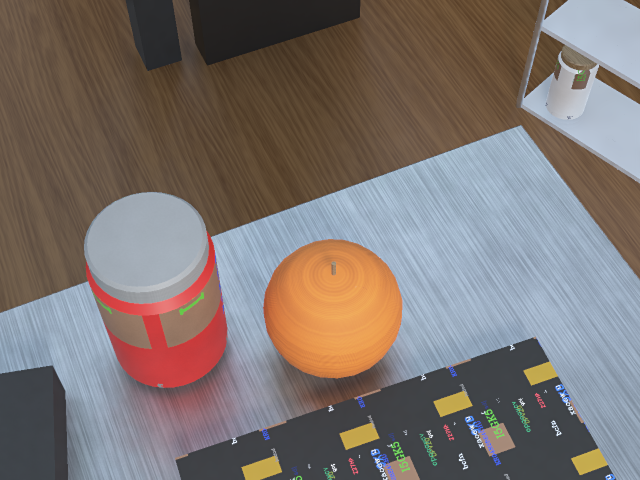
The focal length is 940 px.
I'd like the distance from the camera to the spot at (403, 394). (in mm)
About 532 millimeters.
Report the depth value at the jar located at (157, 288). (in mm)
Around 467 millimeters.
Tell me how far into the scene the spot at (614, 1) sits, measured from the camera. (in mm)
The camera is 1747 millimeters from the spot at (614, 1).
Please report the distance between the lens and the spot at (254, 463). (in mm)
509 millimeters, roughly.
